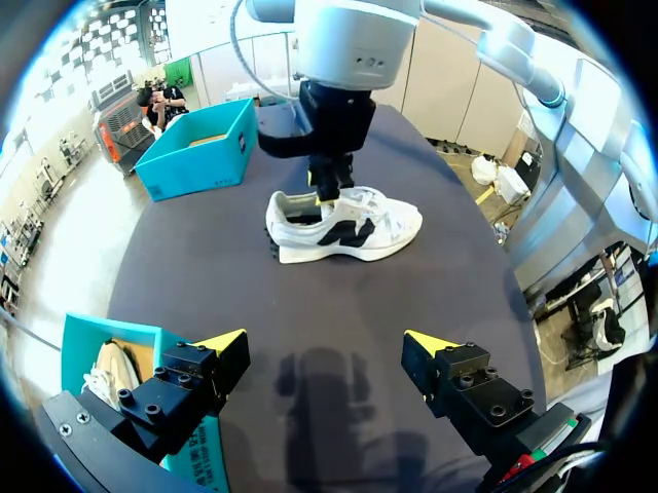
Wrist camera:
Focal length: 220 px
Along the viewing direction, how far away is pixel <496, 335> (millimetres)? Somewhere near 302 mm.
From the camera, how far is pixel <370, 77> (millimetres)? It's about 125 mm away.
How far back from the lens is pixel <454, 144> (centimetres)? About 213.5 cm.
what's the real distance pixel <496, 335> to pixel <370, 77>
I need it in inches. Roughly 17.8 in.
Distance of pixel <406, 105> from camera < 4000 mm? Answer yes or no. Yes.
